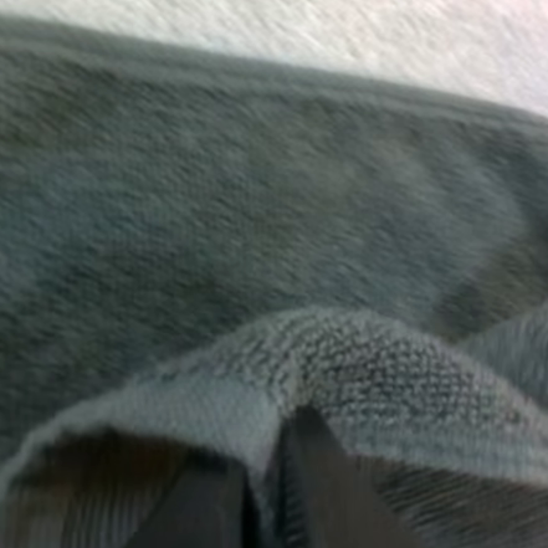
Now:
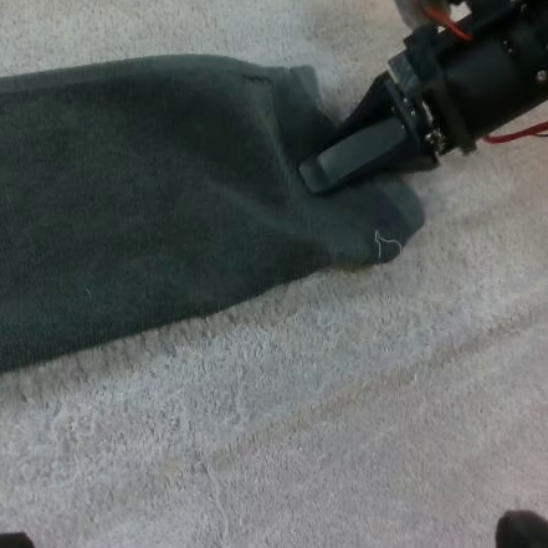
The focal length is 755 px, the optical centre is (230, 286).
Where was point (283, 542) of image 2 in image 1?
out of view
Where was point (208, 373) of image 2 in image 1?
out of view
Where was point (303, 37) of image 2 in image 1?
out of view
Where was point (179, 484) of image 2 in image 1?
out of view
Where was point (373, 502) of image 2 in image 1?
out of view
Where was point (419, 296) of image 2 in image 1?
out of view
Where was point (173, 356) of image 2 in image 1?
out of view
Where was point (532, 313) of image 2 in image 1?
out of view
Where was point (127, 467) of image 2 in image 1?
out of view
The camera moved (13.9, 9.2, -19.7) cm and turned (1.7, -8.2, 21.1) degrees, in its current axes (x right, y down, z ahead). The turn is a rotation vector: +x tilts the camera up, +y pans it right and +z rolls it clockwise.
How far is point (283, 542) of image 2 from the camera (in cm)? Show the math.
Same point in image 1: out of view, so can't triangulate
Estimated depth ≈ 29.7 cm
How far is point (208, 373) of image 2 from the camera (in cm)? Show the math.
Same point in image 1: out of view, so can't triangulate
Estimated depth ≈ 31.0 cm
